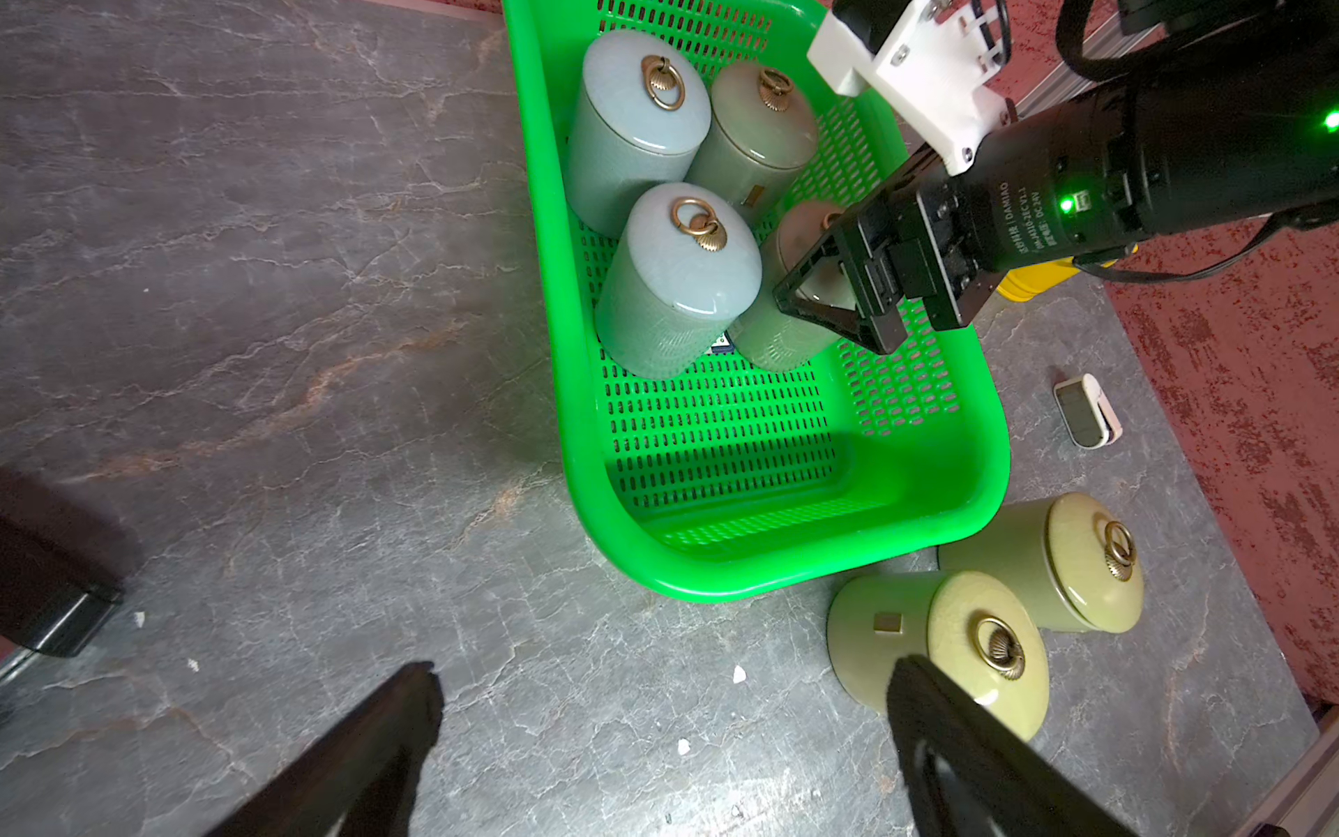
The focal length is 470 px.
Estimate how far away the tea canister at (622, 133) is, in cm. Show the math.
Physical size ~ 7.5 cm
Edge pixels: (573, 125), (698, 147)
Size in pixels = sqrt((698 - 573)**2 + (147 - 125)**2) = 127 px
Distance from the camera = focal length * physical size / size in pixels = 470 * 7.5 / 127 = 27.8 cm
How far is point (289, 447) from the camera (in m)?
0.240
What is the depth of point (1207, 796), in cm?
38.4
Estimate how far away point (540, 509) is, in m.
0.273
